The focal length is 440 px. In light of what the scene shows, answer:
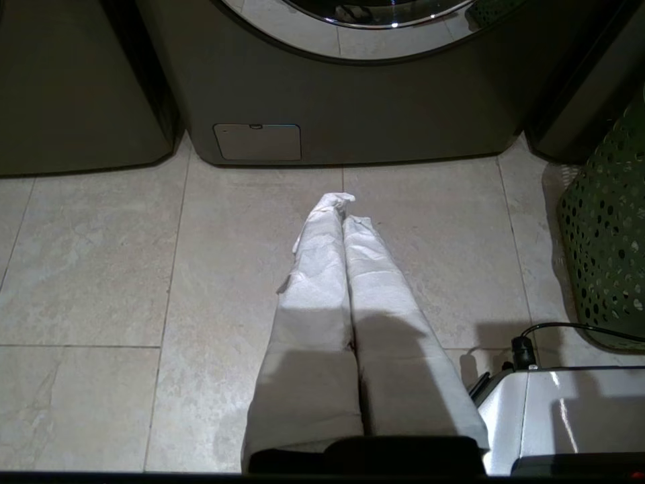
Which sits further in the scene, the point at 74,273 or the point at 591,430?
the point at 74,273

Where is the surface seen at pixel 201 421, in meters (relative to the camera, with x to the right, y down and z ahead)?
(-0.201, 0.296, 0.704)

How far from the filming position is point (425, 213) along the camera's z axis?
0.887 meters

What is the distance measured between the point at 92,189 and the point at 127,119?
7.86 inches

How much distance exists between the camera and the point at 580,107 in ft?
2.628

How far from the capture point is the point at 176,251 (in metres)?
0.833

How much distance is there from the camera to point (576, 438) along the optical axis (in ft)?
1.615

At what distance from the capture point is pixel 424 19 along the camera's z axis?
1.974ft

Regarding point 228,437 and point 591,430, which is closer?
point 591,430

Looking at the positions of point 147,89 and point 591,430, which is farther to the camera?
point 147,89

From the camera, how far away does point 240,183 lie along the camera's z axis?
90.6 centimetres

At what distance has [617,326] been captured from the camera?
0.681 meters

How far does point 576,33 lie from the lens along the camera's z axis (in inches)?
26.20

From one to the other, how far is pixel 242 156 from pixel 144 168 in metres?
0.220

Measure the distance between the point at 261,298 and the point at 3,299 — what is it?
19.09 inches

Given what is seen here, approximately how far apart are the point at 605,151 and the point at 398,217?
1.165 ft

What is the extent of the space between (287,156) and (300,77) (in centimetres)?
20.6

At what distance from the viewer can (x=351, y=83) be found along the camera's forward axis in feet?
2.321

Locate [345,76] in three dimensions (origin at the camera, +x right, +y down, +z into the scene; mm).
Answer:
(34, -262, 695)

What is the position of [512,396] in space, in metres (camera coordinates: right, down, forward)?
(0.215, 0.175, 0.503)

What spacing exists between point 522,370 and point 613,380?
0.107 meters
